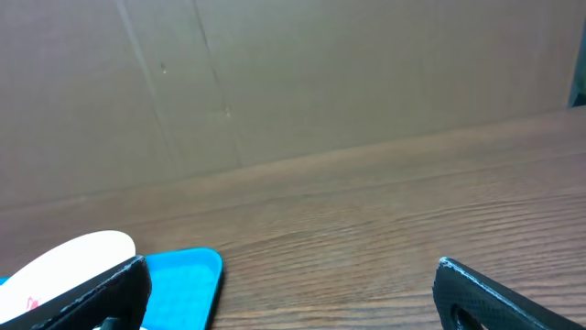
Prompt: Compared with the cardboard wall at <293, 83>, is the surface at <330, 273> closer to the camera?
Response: Yes

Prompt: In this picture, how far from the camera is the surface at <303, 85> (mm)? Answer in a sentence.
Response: From where the picture was taken, the surface at <303, 85> is about 568 millimetres away.

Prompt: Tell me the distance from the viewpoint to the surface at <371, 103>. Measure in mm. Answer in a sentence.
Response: From the look of it, the surface at <371, 103> is 575 millimetres from the camera.

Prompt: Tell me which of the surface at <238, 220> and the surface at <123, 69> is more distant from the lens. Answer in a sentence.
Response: Between the surface at <238, 220> and the surface at <123, 69>, the one lying at greater depth is the surface at <123, 69>.

